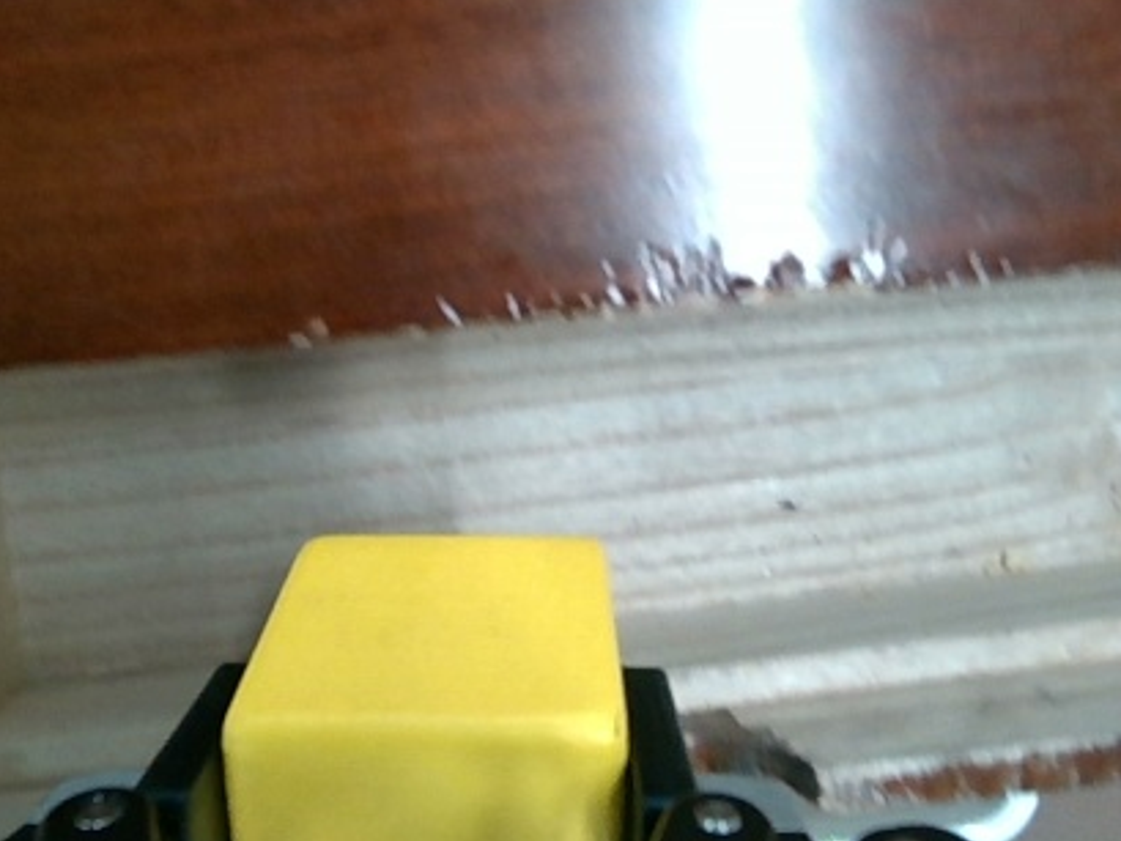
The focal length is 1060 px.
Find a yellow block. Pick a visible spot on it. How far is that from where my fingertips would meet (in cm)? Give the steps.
Where the fingertips would meet: pixel (446, 727), depth ≈ 16.4 cm
Yellow block: pixel (428, 713), depth ≈ 12.9 cm
Forward = object depth - fingertip depth = 12.9 - 16.4 = -3.5 cm
Right of the fingertips ≈ 0.0 cm
Down from the fingertips ≈ -1.5 cm
Total distance = √(forward² + right² + down²) = √((-3.5)² + 0.0² + (-1.5)²) = 3.8 cm
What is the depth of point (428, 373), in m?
0.256
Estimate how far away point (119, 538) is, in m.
0.255
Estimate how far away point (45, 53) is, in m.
0.166
